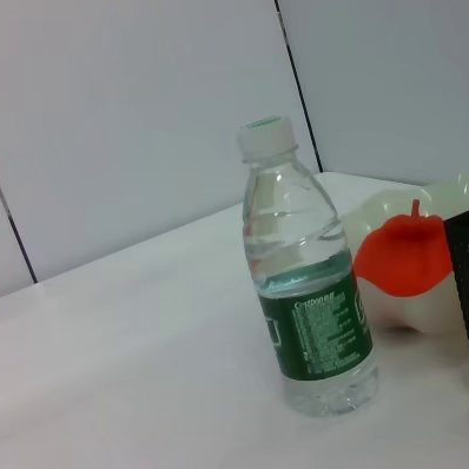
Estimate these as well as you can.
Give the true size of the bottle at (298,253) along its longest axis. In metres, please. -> 0.178 m
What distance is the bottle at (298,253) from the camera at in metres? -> 0.397 m
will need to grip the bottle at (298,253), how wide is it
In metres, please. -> 0.057 m
